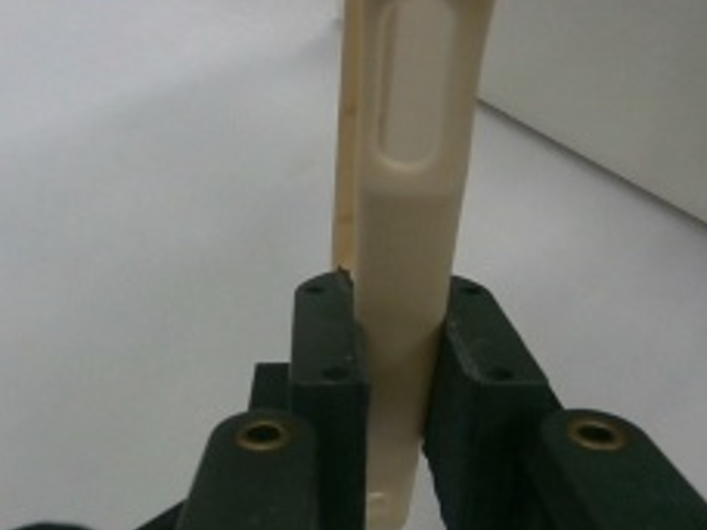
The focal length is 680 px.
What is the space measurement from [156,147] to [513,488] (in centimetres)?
22.8

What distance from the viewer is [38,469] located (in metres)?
0.17

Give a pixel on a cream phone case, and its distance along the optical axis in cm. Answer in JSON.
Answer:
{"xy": [417, 144], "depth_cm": 7.7}

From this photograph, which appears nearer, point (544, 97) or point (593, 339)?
point (593, 339)

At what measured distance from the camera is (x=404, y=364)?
0.309 ft

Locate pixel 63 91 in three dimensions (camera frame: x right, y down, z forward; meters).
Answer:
(-0.125, -0.075, 0.288)

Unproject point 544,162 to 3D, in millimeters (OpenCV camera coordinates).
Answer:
(84, -45, 302)

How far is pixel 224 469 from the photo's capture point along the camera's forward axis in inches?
2.58

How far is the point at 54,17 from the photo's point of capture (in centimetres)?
32.7

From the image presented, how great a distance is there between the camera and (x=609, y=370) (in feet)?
0.75

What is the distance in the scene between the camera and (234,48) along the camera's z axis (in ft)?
1.09

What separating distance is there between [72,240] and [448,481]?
0.19 meters

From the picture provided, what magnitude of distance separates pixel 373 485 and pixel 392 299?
0.123 ft

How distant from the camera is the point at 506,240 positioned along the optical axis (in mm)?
266

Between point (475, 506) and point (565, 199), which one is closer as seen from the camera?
point (475, 506)

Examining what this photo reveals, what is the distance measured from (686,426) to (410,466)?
149mm

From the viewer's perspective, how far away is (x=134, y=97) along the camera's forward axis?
292 millimetres

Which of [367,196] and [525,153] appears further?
[525,153]
